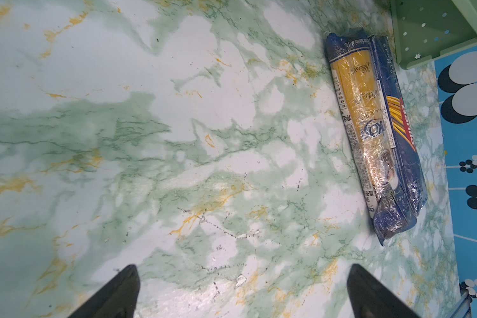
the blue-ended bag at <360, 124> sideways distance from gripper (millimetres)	right: 162
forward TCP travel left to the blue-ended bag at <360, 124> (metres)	0.212
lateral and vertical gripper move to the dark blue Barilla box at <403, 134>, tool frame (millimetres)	right: 241, down: 32
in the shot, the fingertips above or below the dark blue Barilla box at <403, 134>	below
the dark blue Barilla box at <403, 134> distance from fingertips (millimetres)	335
